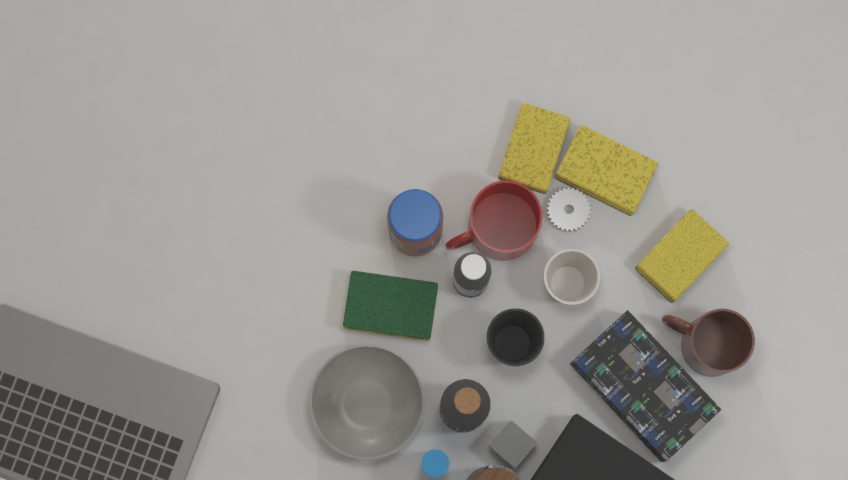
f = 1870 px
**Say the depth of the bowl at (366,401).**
approx. 2.37m

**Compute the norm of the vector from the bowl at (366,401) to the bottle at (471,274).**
approx. 0.24m

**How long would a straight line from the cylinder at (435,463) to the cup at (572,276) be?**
approx. 0.31m

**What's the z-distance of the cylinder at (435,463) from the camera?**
approx. 2.28m

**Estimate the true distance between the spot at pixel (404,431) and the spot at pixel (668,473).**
approx. 0.34m

